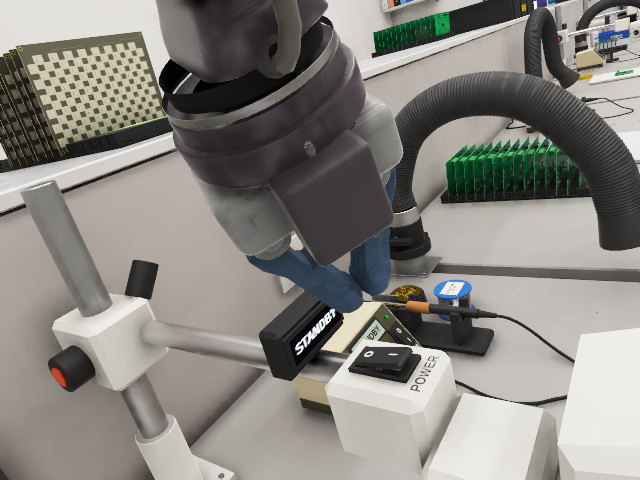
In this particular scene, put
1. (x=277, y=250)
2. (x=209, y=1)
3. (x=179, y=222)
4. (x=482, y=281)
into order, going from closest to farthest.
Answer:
(x=209, y=1)
(x=277, y=250)
(x=179, y=222)
(x=482, y=281)

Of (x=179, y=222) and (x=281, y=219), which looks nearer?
(x=281, y=219)

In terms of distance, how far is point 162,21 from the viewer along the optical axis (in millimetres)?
150

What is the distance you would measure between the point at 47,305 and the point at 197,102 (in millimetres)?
483

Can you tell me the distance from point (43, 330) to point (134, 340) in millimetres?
127

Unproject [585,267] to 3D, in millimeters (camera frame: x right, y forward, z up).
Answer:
(477, 832, -49)

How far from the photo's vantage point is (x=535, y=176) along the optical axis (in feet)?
3.827

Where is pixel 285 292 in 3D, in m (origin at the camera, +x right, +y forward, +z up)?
(-0.063, 0.839, -0.095)

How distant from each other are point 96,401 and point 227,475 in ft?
0.609

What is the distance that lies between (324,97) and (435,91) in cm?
71.4

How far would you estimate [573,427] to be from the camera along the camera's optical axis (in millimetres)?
198

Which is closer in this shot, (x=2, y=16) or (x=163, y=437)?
(x=163, y=437)

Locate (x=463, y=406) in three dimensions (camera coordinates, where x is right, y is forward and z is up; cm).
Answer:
(9.1, 29.4, -10.6)

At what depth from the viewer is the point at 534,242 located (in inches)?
38.13

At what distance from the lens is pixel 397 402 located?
0.272 m

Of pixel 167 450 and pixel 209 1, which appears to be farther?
pixel 167 450

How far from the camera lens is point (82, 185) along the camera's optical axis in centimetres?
55.3

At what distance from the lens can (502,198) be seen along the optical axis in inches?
48.23

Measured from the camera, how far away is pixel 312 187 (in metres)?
0.138

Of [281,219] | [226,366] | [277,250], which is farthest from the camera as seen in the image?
[226,366]

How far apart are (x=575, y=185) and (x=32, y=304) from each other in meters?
1.152

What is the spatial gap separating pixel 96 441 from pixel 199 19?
0.591 metres

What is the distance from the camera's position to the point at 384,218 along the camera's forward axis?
0.158 m
